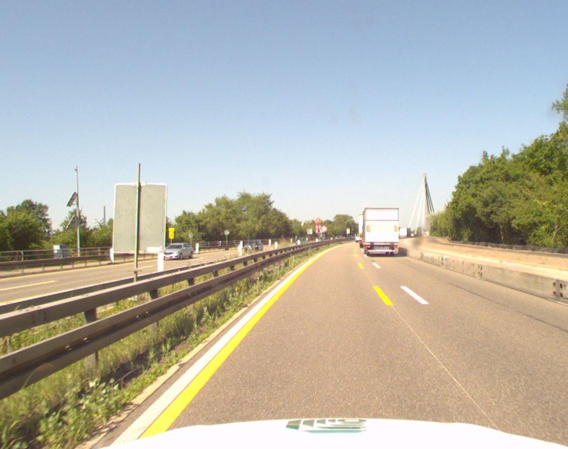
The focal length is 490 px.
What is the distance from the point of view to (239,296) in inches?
427

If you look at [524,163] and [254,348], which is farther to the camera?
[524,163]

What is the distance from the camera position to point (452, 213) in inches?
2734

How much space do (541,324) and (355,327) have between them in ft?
10.0

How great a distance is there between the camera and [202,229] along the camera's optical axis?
260ft

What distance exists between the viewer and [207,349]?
659cm

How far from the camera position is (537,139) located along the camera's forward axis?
5595 cm

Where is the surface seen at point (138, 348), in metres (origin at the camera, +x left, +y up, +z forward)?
(1.93, -1.65, 6.78)

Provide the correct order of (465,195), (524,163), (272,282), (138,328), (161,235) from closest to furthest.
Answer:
(138,328)
(161,235)
(272,282)
(524,163)
(465,195)

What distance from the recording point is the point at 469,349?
20.5ft

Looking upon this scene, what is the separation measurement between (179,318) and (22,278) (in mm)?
21545

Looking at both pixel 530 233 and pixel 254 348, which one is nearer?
pixel 254 348

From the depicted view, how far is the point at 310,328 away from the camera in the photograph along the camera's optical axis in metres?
7.93

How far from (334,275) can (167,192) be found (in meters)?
8.58

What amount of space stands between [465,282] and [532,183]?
37947 millimetres

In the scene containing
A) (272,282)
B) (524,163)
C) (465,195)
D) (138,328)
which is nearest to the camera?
(138,328)

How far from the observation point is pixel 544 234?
121 ft

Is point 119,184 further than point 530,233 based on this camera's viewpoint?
No

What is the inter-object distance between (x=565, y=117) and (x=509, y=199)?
10.9m

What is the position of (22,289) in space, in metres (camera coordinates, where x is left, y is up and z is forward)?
(10.36, -2.58, 20.55)

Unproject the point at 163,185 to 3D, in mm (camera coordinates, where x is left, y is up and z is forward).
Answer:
(2791, 909, 11872)

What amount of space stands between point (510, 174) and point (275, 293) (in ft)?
142

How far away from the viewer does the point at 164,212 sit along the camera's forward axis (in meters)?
11.8
